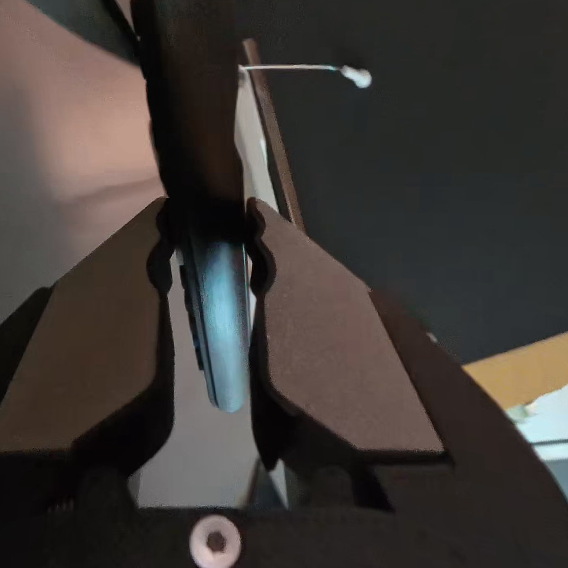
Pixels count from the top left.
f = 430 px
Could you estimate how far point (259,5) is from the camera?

I'd say 26.5 centimeters.

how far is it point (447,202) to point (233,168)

Just about 24.8 centimeters.

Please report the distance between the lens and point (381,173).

Point (381,173) sits about 30.2 centimeters away.

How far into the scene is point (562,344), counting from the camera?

36.2 centimeters, roughly.

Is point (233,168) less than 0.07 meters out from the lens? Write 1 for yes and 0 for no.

0

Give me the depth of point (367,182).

29.9 centimeters or so.

